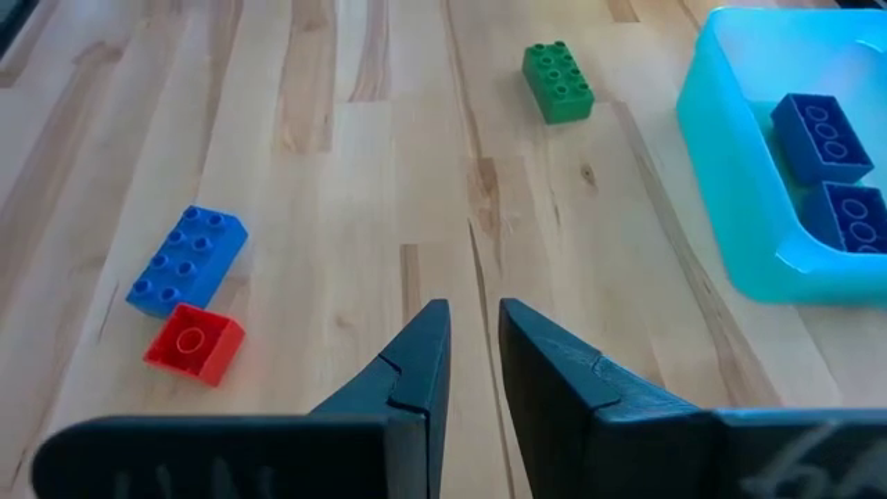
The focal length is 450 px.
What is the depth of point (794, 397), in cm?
22.5
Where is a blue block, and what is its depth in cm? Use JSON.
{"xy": [191, 261], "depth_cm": 24.3}
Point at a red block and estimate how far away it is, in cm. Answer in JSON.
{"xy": [191, 348], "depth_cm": 22.4}
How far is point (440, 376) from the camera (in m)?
0.07
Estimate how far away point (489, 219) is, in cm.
28.2
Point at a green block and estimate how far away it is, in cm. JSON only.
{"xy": [552, 74], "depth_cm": 32.2}
